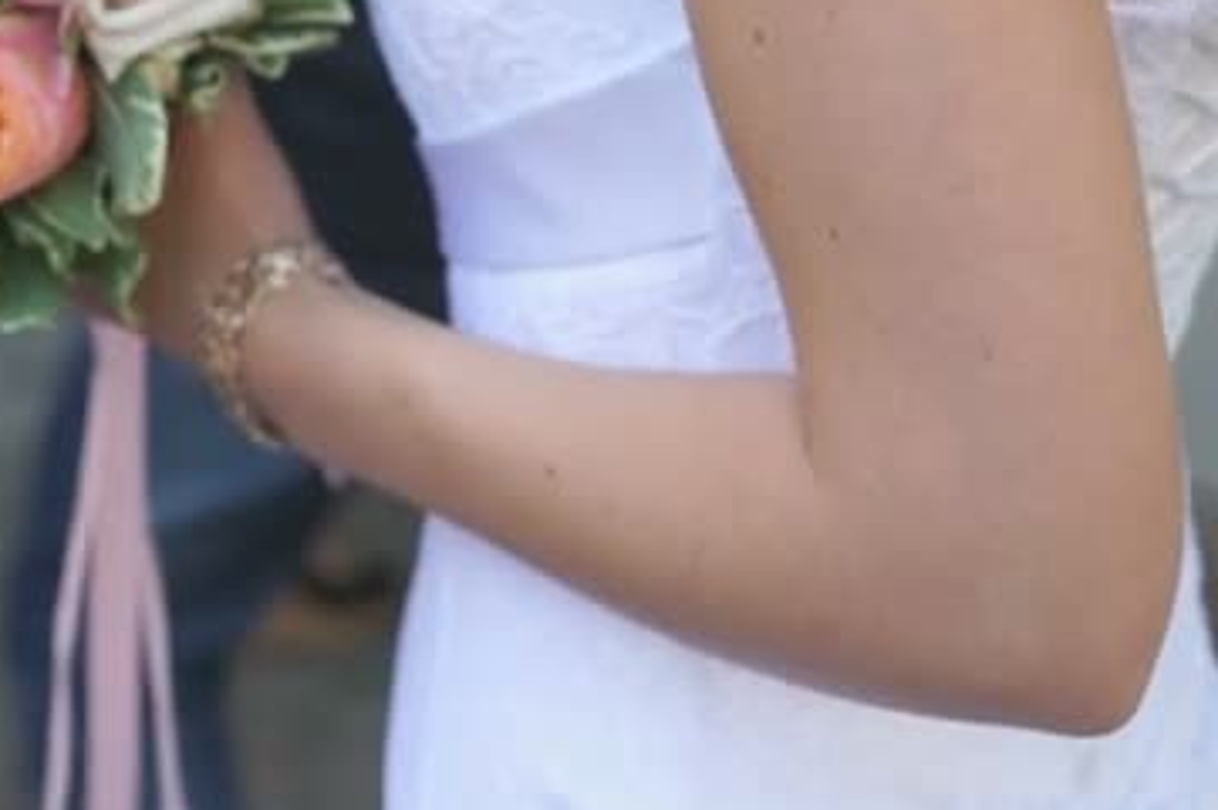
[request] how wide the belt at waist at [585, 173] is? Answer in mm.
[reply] 53 mm.
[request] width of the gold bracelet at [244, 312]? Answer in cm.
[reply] 5.8 cm.
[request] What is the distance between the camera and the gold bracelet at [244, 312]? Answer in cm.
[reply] 151.6 cm.
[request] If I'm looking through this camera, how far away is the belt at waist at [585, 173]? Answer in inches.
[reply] 57.4 in.
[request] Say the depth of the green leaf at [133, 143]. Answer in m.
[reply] 1.485 m.
